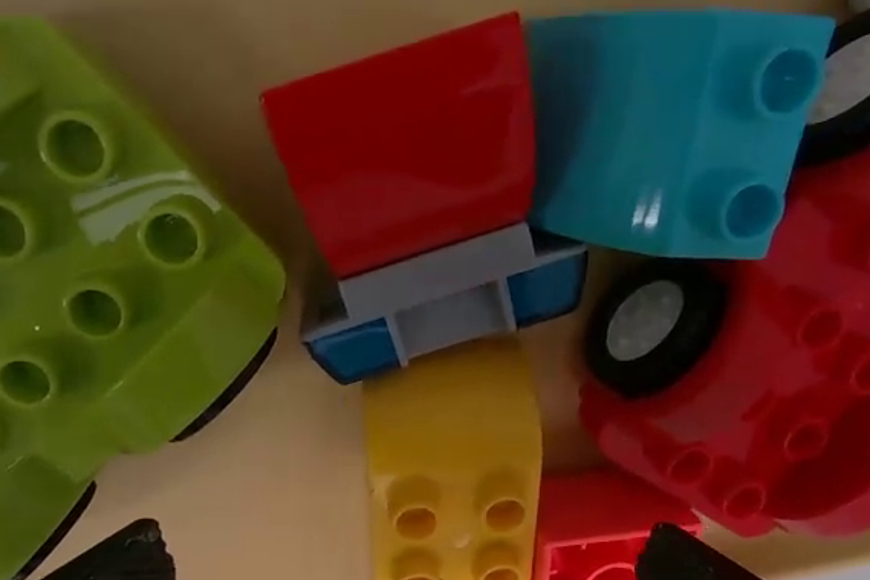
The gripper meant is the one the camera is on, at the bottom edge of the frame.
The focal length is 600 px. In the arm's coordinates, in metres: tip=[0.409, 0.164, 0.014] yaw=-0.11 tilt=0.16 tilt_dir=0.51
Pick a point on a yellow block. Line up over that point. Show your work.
Yellow block: at (453, 478)
Where the gripper would land: (392, 504)
Gap right in the picture ≈ 0.011 m
Gap up in the picture ≈ 0.004 m
Picture right, in the arm's axes = (cos(yaw), sin(yaw)) = (cos(-0.11), sin(-0.11)) = (0.994, -0.110)
Picture up, in the arm's axes = (-sin(yaw), cos(yaw)) = (0.110, 0.994)
Move = gap right × picture right + gap up × picture up = 0.011 × (0.994, -0.110) + 0.004 × (0.110, 0.994) = (0.011, 0.003) m
New position = tip + move = (0.409, 0.164) + (0.011, 0.003) = (0.420, 0.167) m
Length of the move = √(0.011² + 0.003²) = 0.011 m
Lined up to begin with (within 0.02 m)? 0.011 < 0.02, so yes
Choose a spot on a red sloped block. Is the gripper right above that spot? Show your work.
Red sloped block: at (409, 143)
Where the gripper would land: (392, 504)
Gap right in the picture ≈ 0.002 m
Gap up in the picture ≈ 0.063 m
Picture right, in the arm's axes = (cos(yaw), sin(yaw)) = (cos(-0.11), sin(-0.11)) = (0.994, -0.110)
Picture up, in the arm's axes = (-sin(yaw), cos(yaw)) = (0.110, 0.994)
Move = gap right × picture right + gap up × picture up = 0.002 × (0.994, -0.110) + 0.063 × (0.110, 0.994) = (0.009, 0.062) m
New position = tip + move = (0.409, 0.164) + (0.009, 0.062) = (0.418, 0.226) m
Length of the move = √(0.009² + 0.062²) = 0.063 m
Lined up (within 0.02 m)? 0.063 ≥ 0.02, so no
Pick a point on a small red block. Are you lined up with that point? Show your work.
Small red block: at (594, 571)
Where the gripper would land: (392, 504)
Gap right in the picture ≈ 0.039 m
Gap up in the picture ≈ -0.020 m
Picture right, in the arm's axes = (cos(yaw), sin(yaw)) = (cos(-0.11), sin(-0.11)) = (0.994, -0.110)
Picture up, in the arm's axes = (-sin(yaw), cos(yaw)) = (0.110, 0.994)
Move = gap right × picture right + gap up × picture up = 0.039 × (0.994, -0.110) + (-0.020) × (0.110, 0.994) = (0.037, -0.024) m
New position = tip + move = (0.409, 0.164) + (0.037, -0.024) = (0.446, 0.140) m
Length of the move = √(0.037² + (-0.024)²) = 0.044 m
Lined up (within 0.02 m)? 0.044 ≥ 0.02, so no
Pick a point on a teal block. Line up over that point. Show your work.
Teal block: at (676, 127)
Where the gripper would land: (392, 504)
Gap right in the picture ≈ 0.037 m
Gap up in the picture ≈ 0.064 m
Picture right, in the arm's axes = (cos(yaw), sin(yaw)) = (cos(-0.11), sin(-0.11)) = (0.994, -0.110)
Picture up, in the arm's axes = (-sin(yaw), cos(yaw)) = (0.110, 0.994)
Move = gap right × picture right + gap up × picture up = 0.037 × (0.994, -0.110) + 0.064 × (0.110, 0.994) = (0.044, 0.060) m
New position = tip + move = (0.409, 0.164) + (0.044, 0.060) = (0.453, 0.224) m
Length of the move = √(0.044² + 0.060²) = 0.074 m
Lined up to begin with (within 0.02 m)? 0.074 ≥ 0.02, so no
